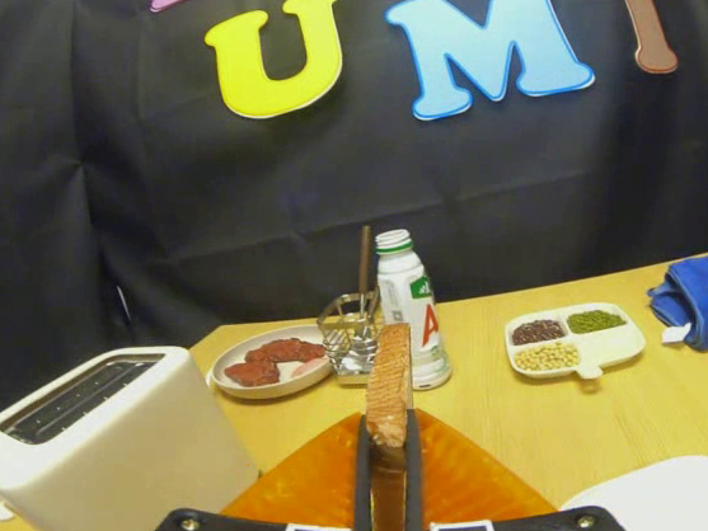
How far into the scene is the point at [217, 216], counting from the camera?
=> around 81.7cm
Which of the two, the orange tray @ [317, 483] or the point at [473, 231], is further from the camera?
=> the point at [473, 231]
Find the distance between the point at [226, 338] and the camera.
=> around 75.5cm
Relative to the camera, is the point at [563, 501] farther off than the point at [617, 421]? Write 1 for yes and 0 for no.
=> 0
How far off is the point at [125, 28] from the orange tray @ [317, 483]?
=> around 113.6cm
